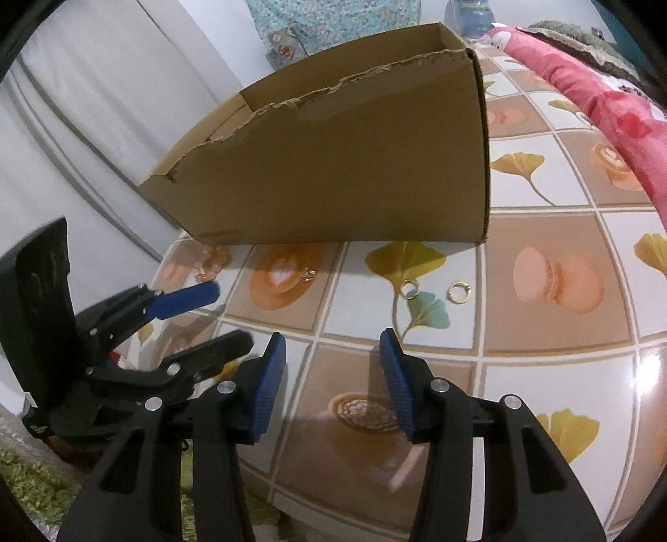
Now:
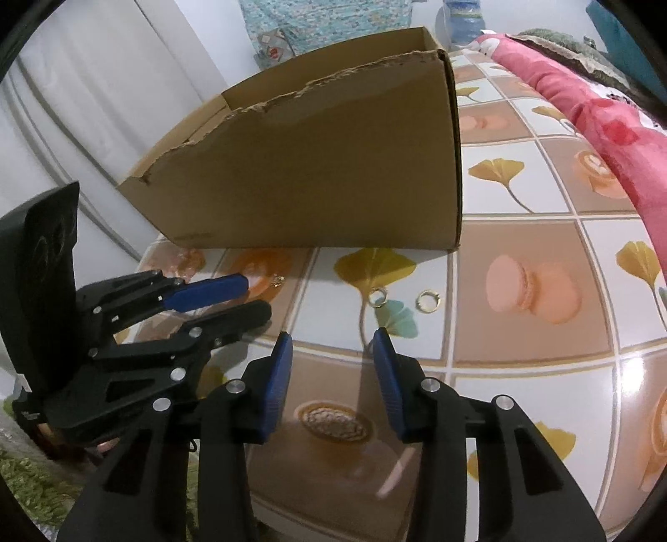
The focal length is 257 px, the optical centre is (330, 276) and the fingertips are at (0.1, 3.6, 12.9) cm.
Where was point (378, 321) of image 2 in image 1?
[410, 313]
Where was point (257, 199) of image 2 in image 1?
[287, 195]
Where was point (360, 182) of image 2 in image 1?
[392, 177]
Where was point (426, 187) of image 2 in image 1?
[456, 181]
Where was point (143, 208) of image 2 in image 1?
[167, 206]
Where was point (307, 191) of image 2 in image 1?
[338, 186]
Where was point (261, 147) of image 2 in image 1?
[293, 143]
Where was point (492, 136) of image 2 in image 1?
[511, 130]
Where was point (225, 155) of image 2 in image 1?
[254, 151]
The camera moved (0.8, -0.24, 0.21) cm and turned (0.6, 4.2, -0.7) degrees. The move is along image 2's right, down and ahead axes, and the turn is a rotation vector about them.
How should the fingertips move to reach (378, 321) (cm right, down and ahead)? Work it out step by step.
In image 1: (410, 313)
Lens distortion: too large to triangulate
Estimated depth ≈ 13.8 cm
Right of the camera = (x − centre x) × depth / focal length = (378 − 330) × 13.8 / 257 = 2.6 cm
Down from the camera = (y − centre y) × depth / focal length = (321 − 276) × 13.8 / 257 = 2.4 cm
Offset = (right, down, depth) − fingertips = (2.6, 2.4, 13.8) − (0.1, 3.6, 12.9) = (2.5, -1.2, 0.9) cm
Would the fingertips close on that exact spot? maybe
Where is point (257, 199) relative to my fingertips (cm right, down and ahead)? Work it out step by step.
In image 1: (287, 195)
Lens distortion: too large to triangulate
Estimated depth ≈ 15.2 cm
Right of the camera ≈ -4.6 cm
Down from the camera ≈ -4.8 cm
Offset = (right, down, depth) − fingertips = (-4.6, -4.8, 15.2) − (0.1, 3.6, 12.9) = (-4.7, -8.4, 2.3) cm
Would the fingertips close on that exact spot? no
